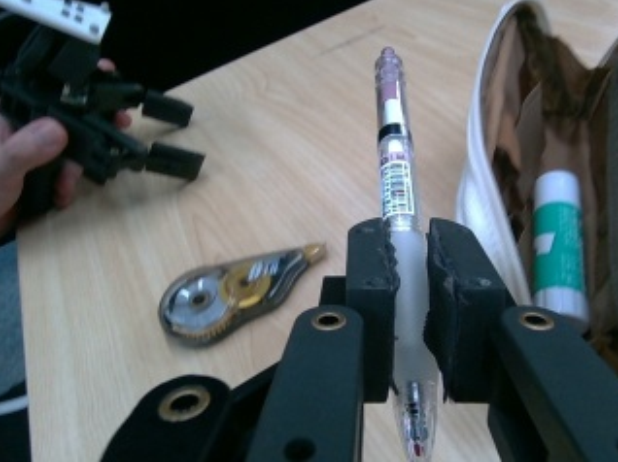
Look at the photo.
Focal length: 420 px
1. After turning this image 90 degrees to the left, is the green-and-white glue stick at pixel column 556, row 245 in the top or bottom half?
top
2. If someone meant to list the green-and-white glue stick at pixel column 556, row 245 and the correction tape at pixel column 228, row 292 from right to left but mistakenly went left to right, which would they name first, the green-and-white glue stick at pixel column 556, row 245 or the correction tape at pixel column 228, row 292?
the correction tape
